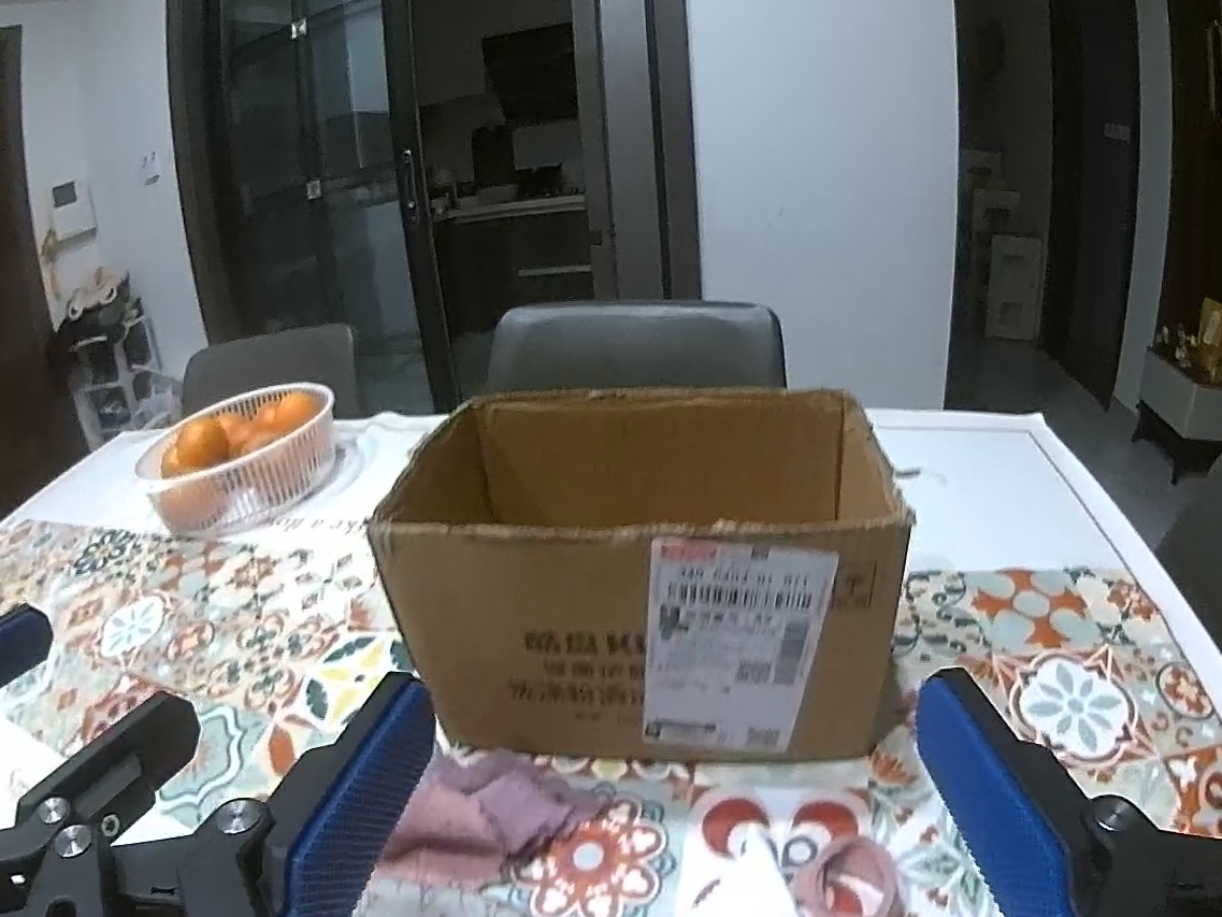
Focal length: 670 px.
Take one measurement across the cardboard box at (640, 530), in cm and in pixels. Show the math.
True span ~ 20.4 cm
Edges: (639, 757), (642, 391)
Span in the image = sqrt((642 - 639)**2 + (757 - 391)**2) = 366 px
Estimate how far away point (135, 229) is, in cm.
153.1
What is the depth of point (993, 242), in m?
3.026
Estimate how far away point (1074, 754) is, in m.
0.301
